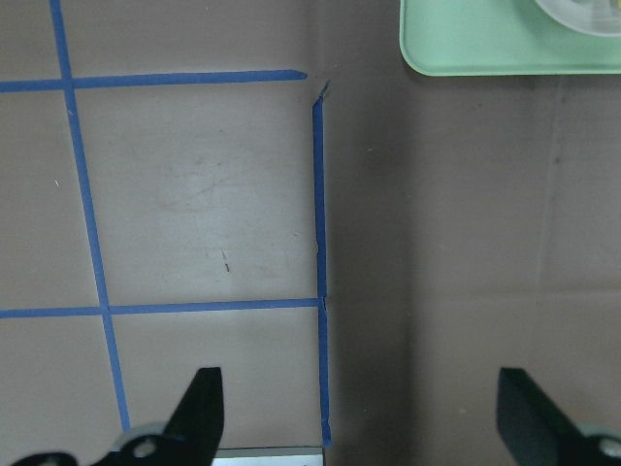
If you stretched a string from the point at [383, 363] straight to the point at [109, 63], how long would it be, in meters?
It comes to 0.428 m.

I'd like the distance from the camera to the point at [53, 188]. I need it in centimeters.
Close to 46.1 cm.

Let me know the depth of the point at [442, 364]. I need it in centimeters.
I'd estimate 53.3 cm.

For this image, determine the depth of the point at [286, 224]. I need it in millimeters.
Close to 478 mm.

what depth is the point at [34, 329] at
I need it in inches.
I'd say 20.0 in.

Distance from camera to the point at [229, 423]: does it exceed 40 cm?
yes

